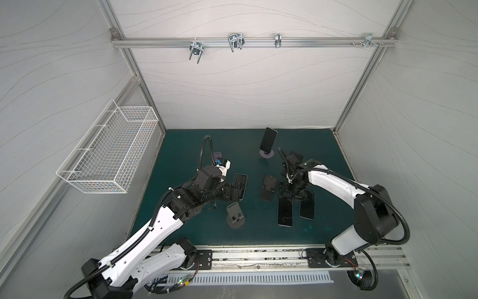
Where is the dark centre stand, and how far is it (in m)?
(268, 189), 0.915 m
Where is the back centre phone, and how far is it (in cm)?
(269, 137), 100.2 cm
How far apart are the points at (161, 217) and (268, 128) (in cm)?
70.1
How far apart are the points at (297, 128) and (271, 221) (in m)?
0.68
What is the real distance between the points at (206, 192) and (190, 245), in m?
0.29
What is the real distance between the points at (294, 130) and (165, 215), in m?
1.03
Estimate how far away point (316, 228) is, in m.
0.83
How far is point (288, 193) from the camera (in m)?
0.78
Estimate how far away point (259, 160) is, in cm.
113.9
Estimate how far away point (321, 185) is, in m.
0.59
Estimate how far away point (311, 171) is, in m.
0.62
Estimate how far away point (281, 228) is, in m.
0.84
